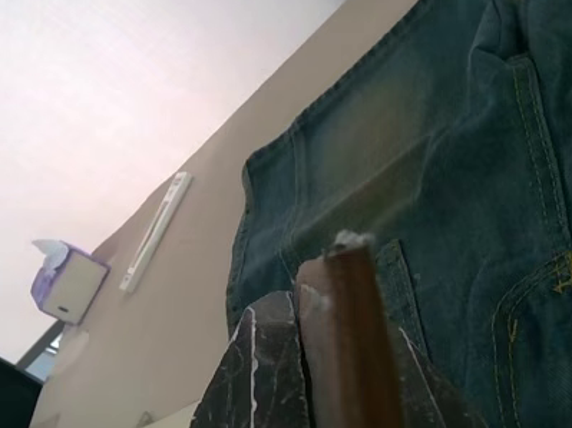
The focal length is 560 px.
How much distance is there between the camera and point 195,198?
27.07 inches

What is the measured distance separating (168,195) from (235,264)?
29.2cm

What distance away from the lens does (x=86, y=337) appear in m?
0.745

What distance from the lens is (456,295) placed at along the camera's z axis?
0.262m

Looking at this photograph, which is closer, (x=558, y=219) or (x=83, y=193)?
(x=558, y=219)

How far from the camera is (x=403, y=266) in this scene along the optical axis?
305mm

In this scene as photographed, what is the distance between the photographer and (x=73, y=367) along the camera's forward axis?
724 mm

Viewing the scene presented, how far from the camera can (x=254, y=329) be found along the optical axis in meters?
0.075

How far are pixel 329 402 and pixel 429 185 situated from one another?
0.269 meters

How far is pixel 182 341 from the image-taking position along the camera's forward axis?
1.628 feet

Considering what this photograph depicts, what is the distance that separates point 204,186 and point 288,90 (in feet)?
0.516

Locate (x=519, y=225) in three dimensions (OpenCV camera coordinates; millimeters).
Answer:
(104, 5, 253)

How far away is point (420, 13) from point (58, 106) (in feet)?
2.320

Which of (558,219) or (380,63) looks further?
(380,63)

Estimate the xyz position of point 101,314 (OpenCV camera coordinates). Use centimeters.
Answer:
(-25.1, 13.6, 75.2)

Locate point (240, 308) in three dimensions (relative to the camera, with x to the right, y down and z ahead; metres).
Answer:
(-0.035, 0.073, 0.427)

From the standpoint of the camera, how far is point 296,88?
1.970 feet

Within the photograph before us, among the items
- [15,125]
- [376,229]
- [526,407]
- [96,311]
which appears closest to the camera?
[526,407]

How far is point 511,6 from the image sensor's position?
342mm

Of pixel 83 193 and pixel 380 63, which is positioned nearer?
pixel 380 63

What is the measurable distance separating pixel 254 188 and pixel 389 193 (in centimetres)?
20.8

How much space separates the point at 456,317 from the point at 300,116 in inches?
12.26

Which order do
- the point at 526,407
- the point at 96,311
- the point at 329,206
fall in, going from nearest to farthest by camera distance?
1. the point at 526,407
2. the point at 329,206
3. the point at 96,311
